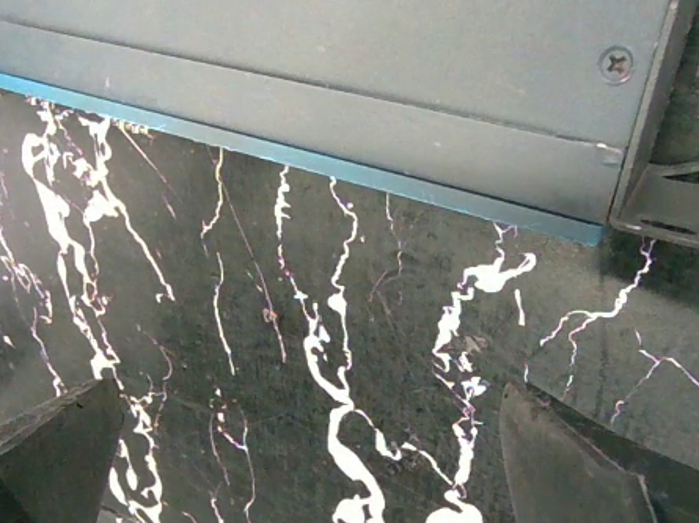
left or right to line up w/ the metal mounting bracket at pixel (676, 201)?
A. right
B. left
A.
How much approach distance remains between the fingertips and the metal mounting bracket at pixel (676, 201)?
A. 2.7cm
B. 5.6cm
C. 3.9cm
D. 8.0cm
A.
